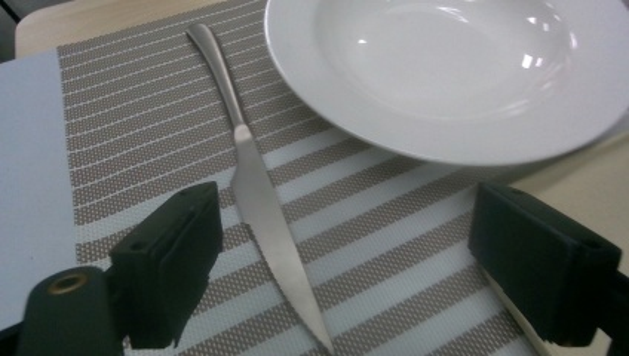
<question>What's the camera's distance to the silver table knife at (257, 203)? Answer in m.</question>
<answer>~0.169 meters.</answer>
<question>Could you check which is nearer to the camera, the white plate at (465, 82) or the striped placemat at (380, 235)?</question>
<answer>The striped placemat.</answer>
